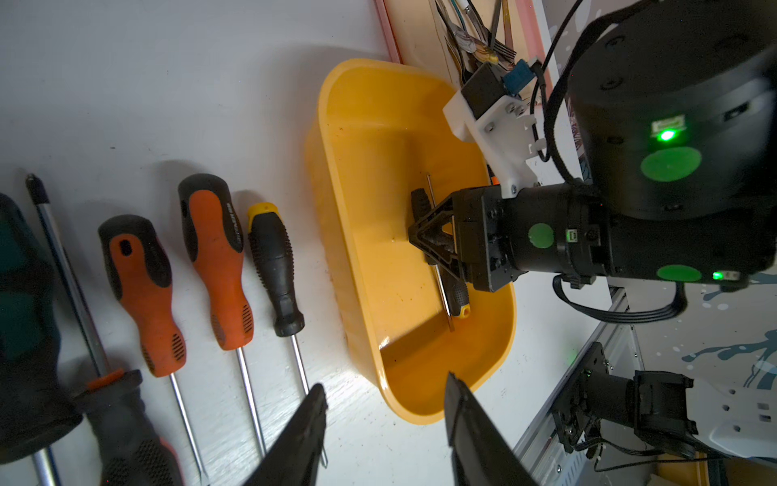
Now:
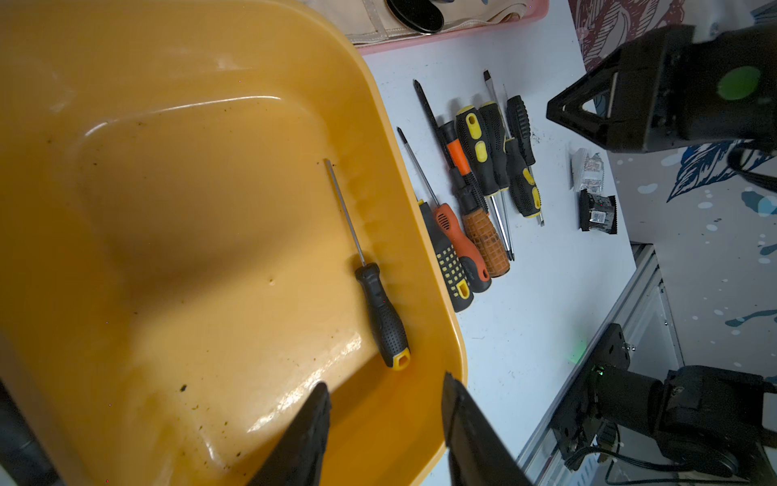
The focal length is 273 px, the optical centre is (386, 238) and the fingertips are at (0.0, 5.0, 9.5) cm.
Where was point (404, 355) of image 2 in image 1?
[467, 308]
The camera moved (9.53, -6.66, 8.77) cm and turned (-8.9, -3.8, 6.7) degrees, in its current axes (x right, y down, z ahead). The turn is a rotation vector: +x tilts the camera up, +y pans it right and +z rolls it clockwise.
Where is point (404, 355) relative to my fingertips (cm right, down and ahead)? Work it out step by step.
Match in image 1: (467, 308)
Lens distortion: small
With the camera's turn undone = (467, 308) rotated by (8.9, 3.8, -6.7) degrees = (490, 254)
Disparity in y = 254 - 355 = -101 px
Pixels from centre = 254 - 238 = 16 px
Depth = (focal length × move down - pixels from centre × move ahead) / disparity = (273 × (-6.66) - 16 × 8.77) / (-101) = (-1818.18 - 140.32) / (-101) = -1958.5 / (-101) = 19.4 cm
Right of the camera ≈ 1.3 cm
Down from the camera ≈ 7.8 cm
Offset = (right, down, depth) - fingertips = (1.3, 7.8, 19.4) - (0.0, 5.0, 9.5) = (1.3, 2.8, 9.9) cm
If I closed now, would that point be between the fingertips? no
